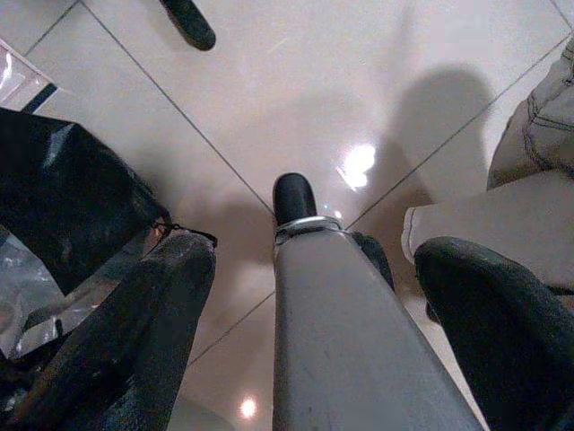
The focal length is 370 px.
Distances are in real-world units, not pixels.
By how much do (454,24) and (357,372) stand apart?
2.045 ft

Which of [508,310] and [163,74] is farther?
[163,74]

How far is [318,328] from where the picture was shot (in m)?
0.147

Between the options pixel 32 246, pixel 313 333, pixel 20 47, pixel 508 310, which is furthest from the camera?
pixel 20 47

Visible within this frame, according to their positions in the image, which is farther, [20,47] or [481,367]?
[20,47]

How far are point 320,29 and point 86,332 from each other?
604 millimetres

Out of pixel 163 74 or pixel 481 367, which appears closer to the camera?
pixel 481 367

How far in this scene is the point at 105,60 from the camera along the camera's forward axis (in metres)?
0.577

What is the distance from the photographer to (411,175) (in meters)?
0.620

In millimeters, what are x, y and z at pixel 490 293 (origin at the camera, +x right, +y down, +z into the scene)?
(41, 16, 74)

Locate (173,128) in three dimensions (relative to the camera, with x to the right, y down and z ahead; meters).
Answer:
(-0.192, -0.142, 0.598)

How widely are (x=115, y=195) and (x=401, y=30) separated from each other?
49.7cm

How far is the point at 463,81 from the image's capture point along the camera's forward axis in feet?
1.944

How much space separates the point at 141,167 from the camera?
611mm

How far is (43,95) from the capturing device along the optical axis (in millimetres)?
581

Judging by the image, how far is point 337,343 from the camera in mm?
137

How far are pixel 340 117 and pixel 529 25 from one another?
33.4cm

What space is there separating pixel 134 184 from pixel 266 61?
0.283m

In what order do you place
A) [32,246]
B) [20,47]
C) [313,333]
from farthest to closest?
[20,47] → [32,246] → [313,333]

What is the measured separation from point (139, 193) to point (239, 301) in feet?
0.935

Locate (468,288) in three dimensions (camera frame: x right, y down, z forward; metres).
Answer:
(0.041, 0.017, 0.082)

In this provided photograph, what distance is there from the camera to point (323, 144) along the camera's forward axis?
0.606 metres

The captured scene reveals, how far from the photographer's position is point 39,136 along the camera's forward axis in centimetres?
48.7
